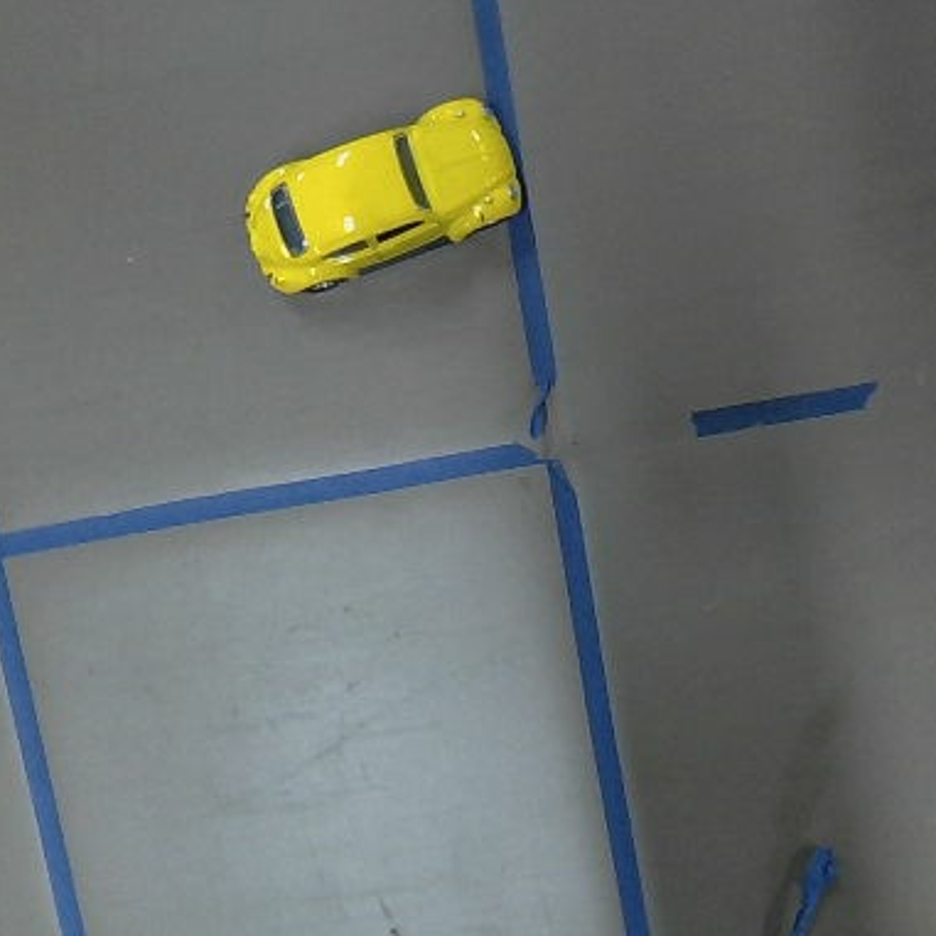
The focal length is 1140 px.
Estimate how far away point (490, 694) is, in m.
0.478
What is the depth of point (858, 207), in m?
0.451
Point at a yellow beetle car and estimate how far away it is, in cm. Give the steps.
Pixel: (379, 200)
Edge pixels: (254, 248), (509, 150)
Size in pixels = √((509 − 254)² + (248 − 150)²) = 273 px
Physical size ≈ 10.4 cm
Depth = focal length × physical size ÷ size in pixels = 1140 × 10.4 ÷ 273 = 43.4 cm
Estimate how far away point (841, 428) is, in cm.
46.1
